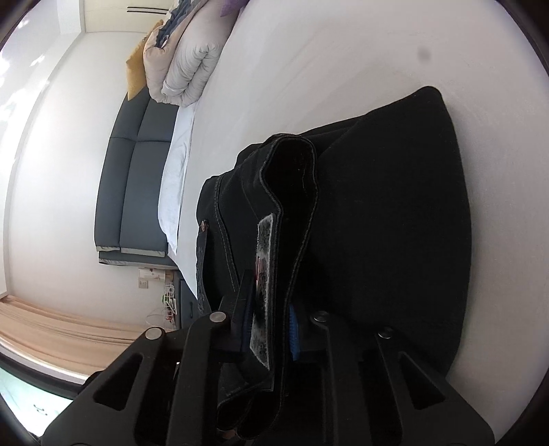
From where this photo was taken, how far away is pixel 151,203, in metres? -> 1.262
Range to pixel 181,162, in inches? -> 40.1
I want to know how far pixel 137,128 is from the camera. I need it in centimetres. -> 122.8
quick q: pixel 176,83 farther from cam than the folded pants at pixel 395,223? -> Yes.
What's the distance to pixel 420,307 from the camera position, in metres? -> 0.065
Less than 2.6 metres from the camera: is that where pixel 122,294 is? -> Yes.
